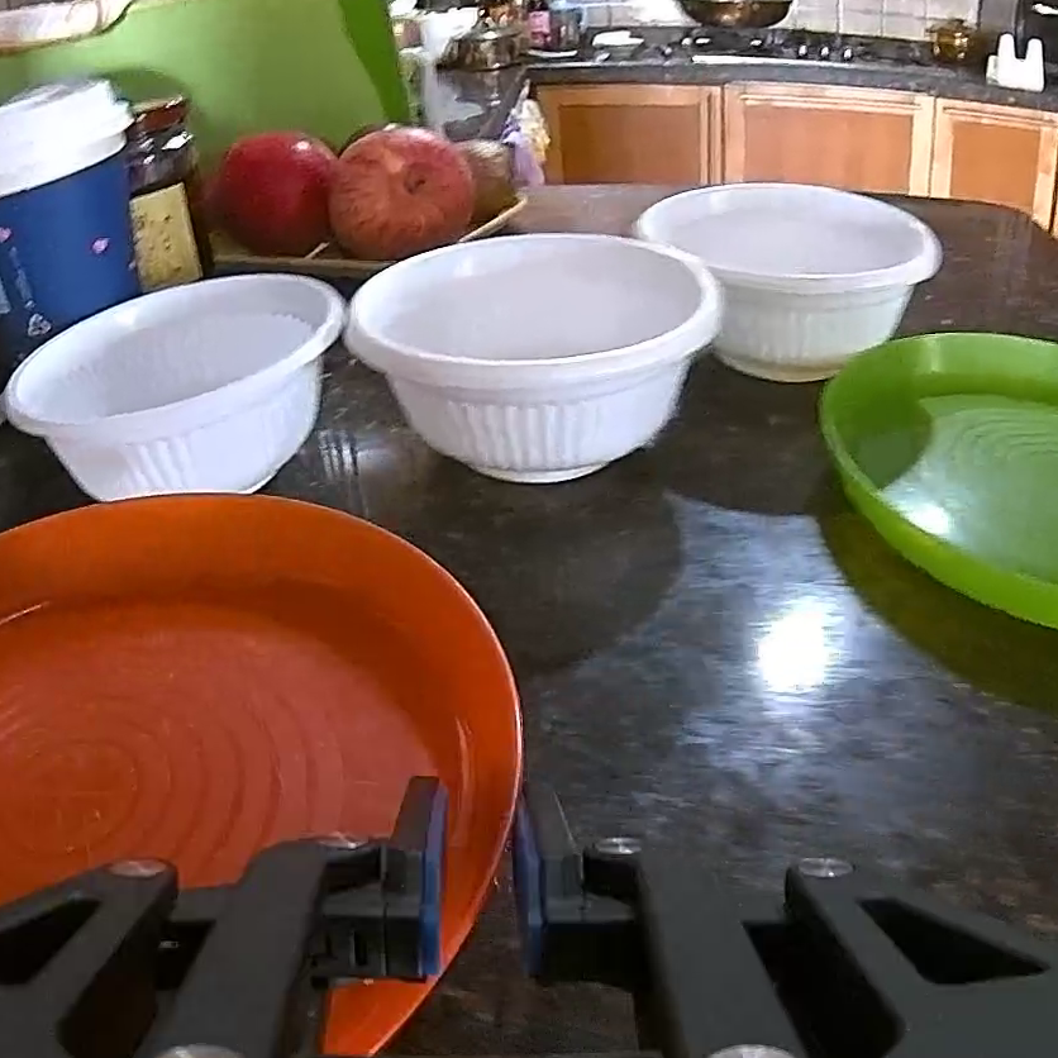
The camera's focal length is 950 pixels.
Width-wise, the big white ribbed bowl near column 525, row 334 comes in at 10.3 cm.
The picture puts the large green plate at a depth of 30.4 cm.
